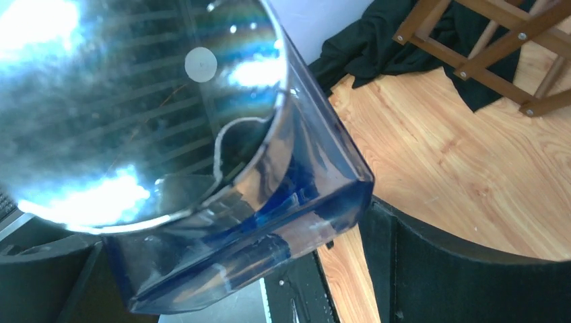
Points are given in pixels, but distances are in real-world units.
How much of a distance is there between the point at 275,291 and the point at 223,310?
0.140 m

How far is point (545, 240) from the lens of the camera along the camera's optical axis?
0.341m

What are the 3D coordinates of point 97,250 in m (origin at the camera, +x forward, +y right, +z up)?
(0.078, -0.050, -0.025)

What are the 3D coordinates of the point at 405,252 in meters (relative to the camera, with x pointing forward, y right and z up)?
(0.091, 0.039, -0.029)

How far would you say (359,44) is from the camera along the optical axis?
0.620 metres

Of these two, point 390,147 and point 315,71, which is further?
point 315,71

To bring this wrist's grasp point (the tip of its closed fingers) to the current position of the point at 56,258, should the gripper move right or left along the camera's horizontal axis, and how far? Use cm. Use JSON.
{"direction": "left", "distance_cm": 4.5}

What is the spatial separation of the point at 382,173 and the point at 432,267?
1.532ft

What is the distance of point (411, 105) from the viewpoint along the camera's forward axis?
0.551m

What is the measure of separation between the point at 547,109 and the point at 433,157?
154 mm

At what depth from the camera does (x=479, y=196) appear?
1.333 ft

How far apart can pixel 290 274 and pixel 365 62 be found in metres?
0.470

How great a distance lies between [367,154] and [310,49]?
31.1 cm

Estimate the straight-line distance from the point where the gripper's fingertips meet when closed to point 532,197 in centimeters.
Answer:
39.5

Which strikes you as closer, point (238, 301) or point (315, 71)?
point (238, 301)

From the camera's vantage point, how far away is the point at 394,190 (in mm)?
489

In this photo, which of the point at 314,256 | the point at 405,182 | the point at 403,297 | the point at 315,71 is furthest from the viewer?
the point at 315,71

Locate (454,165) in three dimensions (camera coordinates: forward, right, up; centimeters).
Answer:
(44.8, 26.7, -0.9)

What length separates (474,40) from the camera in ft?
1.566

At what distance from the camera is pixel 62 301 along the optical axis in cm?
6.5

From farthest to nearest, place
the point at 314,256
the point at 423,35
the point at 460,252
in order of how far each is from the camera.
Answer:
the point at 314,256 → the point at 423,35 → the point at 460,252

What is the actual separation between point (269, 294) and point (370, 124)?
1.268 ft

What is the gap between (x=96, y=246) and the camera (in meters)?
0.079

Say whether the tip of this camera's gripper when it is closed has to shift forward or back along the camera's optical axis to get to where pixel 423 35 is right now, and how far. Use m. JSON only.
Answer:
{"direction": "forward", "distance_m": 0.257}

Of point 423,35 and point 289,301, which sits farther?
point 289,301

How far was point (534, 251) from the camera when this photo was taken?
0.342 meters

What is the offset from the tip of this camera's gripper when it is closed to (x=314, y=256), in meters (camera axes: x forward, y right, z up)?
(0.376, 0.063, -0.155)
